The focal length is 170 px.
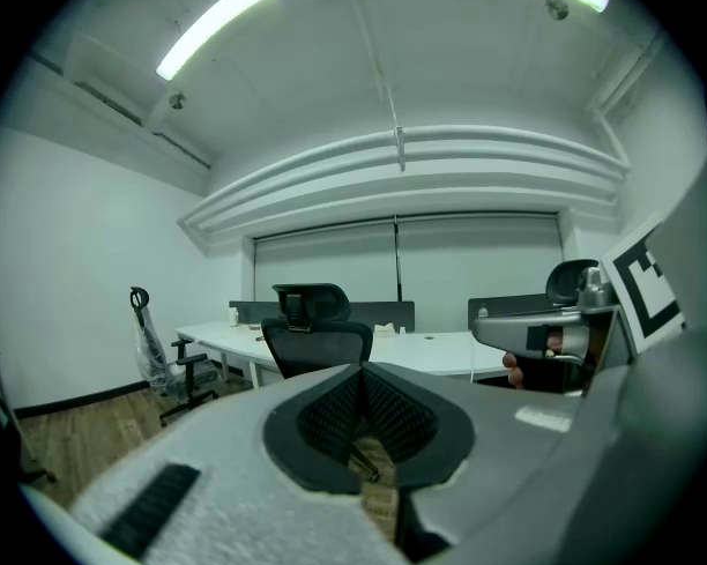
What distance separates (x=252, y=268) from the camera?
1.96 m

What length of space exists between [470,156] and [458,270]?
89.3 centimetres

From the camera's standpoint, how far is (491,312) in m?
1.01

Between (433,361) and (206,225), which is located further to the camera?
(206,225)

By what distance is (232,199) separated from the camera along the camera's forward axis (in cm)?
145.0

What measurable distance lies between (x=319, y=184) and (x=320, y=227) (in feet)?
1.42

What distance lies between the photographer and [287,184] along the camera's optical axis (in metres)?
1.28

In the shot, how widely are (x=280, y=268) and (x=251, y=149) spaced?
1677mm

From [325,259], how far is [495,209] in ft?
5.47

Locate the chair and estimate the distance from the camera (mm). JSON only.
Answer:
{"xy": [317, 335], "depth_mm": 650}

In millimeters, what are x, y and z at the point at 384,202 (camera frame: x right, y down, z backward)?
(262, -682, -1401)

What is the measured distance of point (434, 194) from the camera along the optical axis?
1.28 metres

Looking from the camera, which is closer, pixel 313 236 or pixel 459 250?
pixel 459 250

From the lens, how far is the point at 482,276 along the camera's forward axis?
130.2 centimetres

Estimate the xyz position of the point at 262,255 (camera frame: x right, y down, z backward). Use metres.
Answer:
(-1.091, -0.320, -1.947)

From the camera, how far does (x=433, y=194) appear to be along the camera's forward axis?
1.28m

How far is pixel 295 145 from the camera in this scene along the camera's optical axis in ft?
5.19

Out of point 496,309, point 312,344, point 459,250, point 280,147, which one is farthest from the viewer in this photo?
point 280,147
